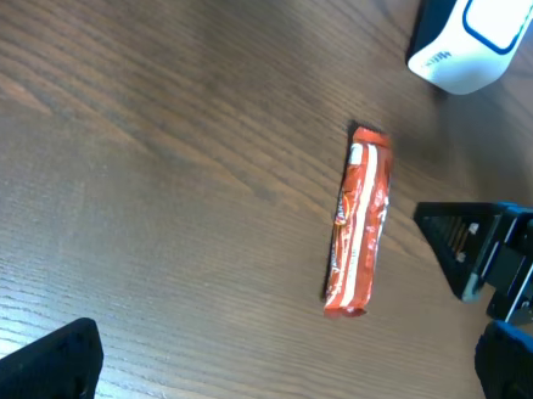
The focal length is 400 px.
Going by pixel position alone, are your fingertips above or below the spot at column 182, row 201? below
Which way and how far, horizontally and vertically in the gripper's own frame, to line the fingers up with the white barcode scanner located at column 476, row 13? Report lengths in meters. right: 0.171, up: 0.070
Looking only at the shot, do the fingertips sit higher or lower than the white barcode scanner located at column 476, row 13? lower
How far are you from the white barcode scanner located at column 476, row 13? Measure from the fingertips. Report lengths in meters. 0.373
